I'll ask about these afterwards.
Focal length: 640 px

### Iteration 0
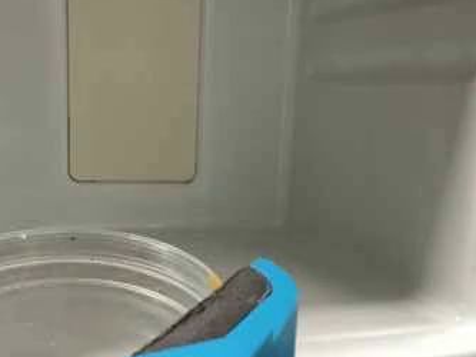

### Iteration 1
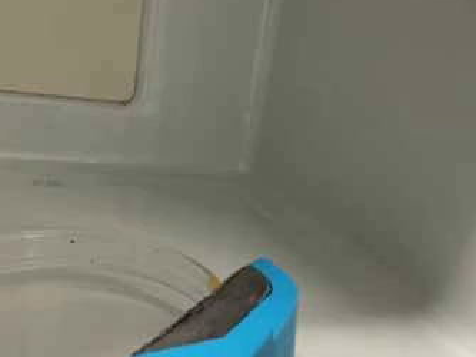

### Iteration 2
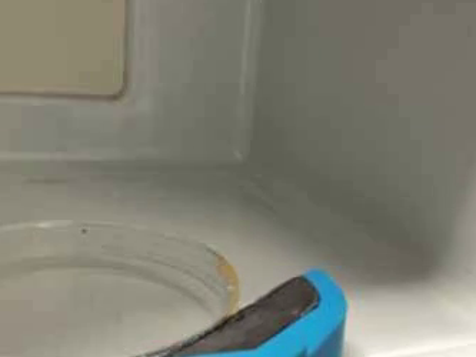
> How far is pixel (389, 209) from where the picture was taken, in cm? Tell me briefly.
The camera is 29.9 cm from pixel (389, 209).
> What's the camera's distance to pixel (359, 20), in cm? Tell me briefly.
That's 31.9 cm.
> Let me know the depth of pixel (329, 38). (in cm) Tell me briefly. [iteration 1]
It's 35.9 cm away.
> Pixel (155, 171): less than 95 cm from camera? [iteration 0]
Yes
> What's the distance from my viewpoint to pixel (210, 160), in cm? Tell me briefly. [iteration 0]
It's about 53.2 cm away.
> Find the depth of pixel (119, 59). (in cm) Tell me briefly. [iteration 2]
It's roughly 38.7 cm from the lens.
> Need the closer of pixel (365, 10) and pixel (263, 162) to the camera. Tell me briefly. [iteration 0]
Pixel (365, 10) is closer.
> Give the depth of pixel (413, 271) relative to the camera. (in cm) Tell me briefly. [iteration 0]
About 38.7 cm from the camera.
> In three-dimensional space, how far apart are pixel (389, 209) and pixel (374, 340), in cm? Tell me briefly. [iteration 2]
Roughly 9.4 cm.
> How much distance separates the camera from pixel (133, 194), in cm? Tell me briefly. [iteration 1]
It's 37.0 cm away.
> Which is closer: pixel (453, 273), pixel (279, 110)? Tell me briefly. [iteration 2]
Pretty sure it's pixel (453, 273).
